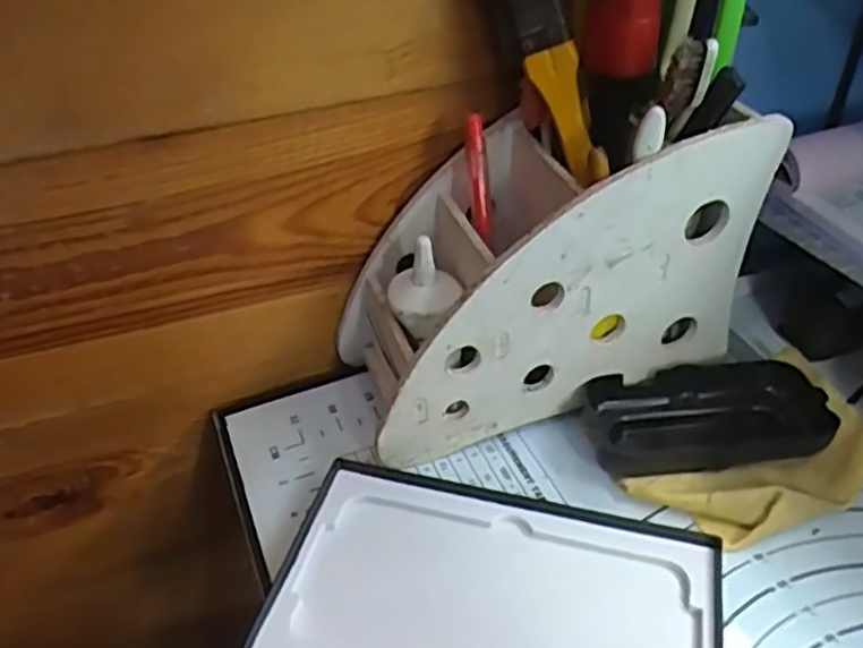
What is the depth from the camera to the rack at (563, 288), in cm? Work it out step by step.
Opposite edges: (336, 334), (774, 177)
Actual span across the view ≈ 22.1 cm
Apparent span = √((774 − 336)² + (334 − 177)²) = 465 px
Focal length ≈ 760 px
Depth = focal length × actual span / apparent span = 760 × 22.1 / 465 = 36.1 cm
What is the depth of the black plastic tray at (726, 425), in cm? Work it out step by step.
Opposite edges: (587, 434), (834, 412)
Actual span across the view ≈ 11.7 cm
Apparent span = √((834 − 587)² + (434 − 412)²) = 248 px
Depth = focal length × actual span / apparent span = 760 × 11.7 / 248 = 35.9 cm
